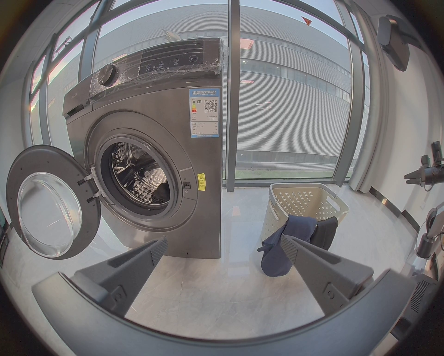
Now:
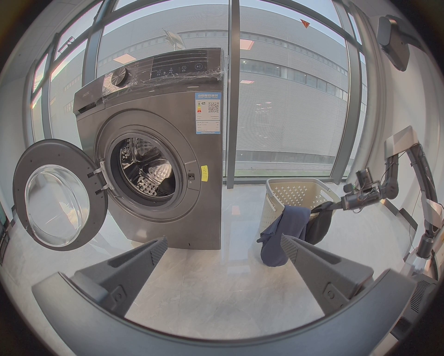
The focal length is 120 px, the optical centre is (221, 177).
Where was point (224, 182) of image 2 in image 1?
[224, 185]
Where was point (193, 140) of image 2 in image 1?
[187, 144]
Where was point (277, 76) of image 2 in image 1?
[278, 76]
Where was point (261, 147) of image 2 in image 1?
[263, 149]
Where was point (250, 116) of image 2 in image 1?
[250, 116]
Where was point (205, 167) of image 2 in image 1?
[202, 175]
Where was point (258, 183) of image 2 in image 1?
[260, 186]
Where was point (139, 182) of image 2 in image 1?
[135, 187]
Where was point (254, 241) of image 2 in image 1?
[255, 250]
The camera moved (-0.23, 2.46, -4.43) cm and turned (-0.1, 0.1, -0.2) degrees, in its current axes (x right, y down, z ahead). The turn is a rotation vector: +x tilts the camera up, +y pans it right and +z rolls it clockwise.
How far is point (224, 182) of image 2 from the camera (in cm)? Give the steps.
In image 1: (224, 185)
Lens distortion: small
Without the rotation = (224, 185) rotated by (0.1, -0.1, 0.2) degrees = (224, 185)
Parallax in y = 185 - 182 = 3 px, too small to triangulate
Estimated depth ≈ 121.9 cm
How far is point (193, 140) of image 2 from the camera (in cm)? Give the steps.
In image 1: (187, 144)
Lens distortion: small
Without the rotation = (187, 144) rotated by (0.1, -0.1, 0.2) degrees = (187, 144)
Parallax in x = 187 - 193 = -6 px, too small to triangulate
Estimated depth ≈ 32.5 cm
